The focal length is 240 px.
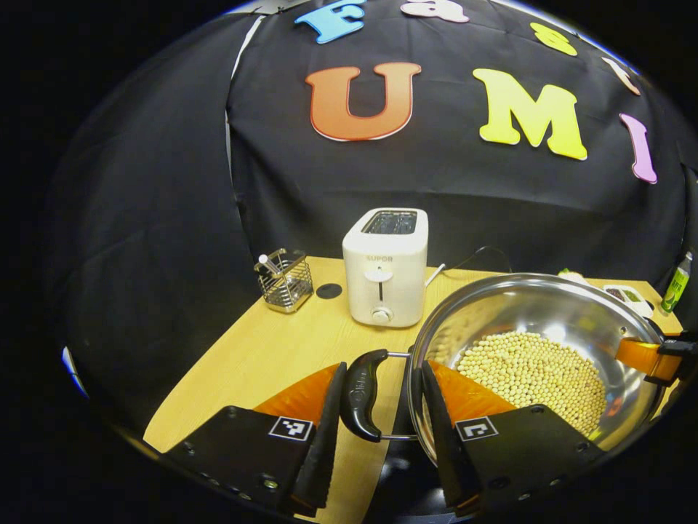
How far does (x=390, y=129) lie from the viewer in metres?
0.474

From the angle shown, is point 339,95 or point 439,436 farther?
point 339,95

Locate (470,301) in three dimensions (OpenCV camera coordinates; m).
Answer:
(0.116, 0.044, 0.199)

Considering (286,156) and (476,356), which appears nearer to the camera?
(476,356)

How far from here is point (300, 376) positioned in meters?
0.265

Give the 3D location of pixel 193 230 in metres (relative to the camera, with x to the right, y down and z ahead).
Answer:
(-0.453, -0.101, 0.551)

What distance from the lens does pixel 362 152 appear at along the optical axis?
0.514m

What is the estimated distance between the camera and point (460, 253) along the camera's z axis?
550 mm

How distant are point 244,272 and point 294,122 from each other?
52.8cm

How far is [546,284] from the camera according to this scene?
0.635 feet

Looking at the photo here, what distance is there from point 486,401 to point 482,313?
0.152m

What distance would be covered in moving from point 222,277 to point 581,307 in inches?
32.38

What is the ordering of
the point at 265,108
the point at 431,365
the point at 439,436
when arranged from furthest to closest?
the point at 265,108
the point at 431,365
the point at 439,436

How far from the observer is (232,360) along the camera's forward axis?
0.948ft

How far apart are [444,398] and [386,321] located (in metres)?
0.241

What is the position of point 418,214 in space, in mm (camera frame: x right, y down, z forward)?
(124, -100, 402)

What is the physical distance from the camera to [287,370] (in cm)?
27.6

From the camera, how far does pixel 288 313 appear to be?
392 mm

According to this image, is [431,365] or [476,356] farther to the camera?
[476,356]

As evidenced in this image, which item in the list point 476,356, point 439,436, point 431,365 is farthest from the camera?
point 476,356

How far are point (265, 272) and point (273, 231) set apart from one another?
0.340 meters

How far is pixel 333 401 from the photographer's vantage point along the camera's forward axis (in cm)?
9.8

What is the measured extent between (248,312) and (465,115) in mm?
688
